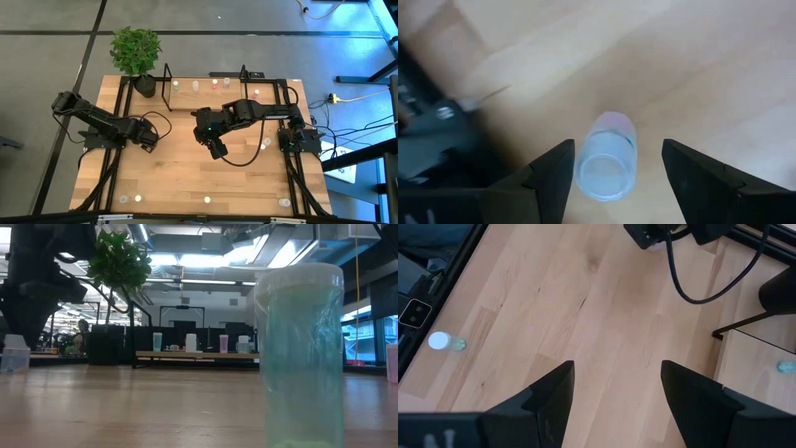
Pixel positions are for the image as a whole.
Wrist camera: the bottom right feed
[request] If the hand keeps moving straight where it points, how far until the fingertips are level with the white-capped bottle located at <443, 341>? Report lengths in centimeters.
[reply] About 18.1 cm, forward only.
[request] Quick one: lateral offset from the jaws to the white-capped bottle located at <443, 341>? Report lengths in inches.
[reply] Just about 9.5 in left.
